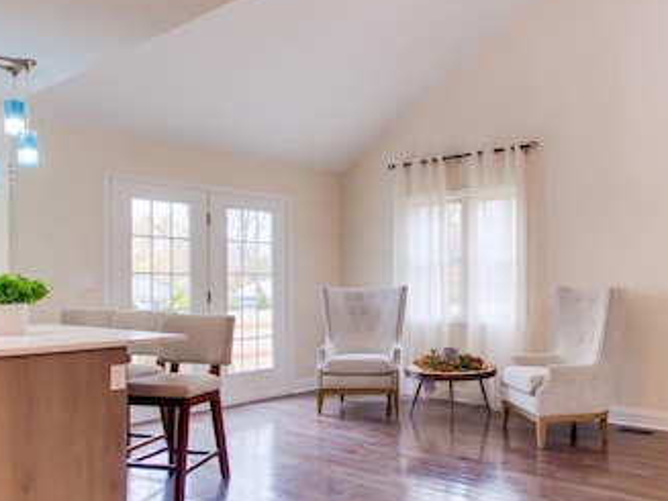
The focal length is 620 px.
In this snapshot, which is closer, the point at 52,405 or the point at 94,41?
the point at 52,405

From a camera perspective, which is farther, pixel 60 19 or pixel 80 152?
pixel 80 152

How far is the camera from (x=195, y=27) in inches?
178

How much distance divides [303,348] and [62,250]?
2541mm

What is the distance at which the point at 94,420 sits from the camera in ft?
9.70

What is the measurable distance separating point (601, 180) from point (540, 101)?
925mm

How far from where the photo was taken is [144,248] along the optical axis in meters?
5.52

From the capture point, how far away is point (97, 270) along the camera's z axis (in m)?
5.22

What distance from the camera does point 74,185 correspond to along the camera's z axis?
5.18 meters

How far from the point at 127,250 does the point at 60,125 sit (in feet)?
3.46

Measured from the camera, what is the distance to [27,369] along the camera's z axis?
277 centimetres

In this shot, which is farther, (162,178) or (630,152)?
(162,178)

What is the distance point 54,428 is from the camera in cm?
283

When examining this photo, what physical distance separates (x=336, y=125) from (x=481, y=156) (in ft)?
4.78

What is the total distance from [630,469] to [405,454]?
4.74 feet

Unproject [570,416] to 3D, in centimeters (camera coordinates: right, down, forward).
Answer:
(168, 117, 413)

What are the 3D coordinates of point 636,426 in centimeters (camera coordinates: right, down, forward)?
(238, 138, 451)

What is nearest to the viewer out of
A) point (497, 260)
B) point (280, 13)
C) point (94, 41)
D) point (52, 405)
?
point (52, 405)

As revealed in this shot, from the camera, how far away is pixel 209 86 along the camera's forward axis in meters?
5.14

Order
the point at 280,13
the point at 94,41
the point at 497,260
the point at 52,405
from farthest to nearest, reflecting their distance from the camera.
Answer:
1. the point at 497,260
2. the point at 280,13
3. the point at 94,41
4. the point at 52,405

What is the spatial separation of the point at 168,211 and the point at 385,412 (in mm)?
2582

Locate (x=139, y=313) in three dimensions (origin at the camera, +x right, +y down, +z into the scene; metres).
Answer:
(-1.17, 0.40, 4.06)

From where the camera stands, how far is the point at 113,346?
3025mm
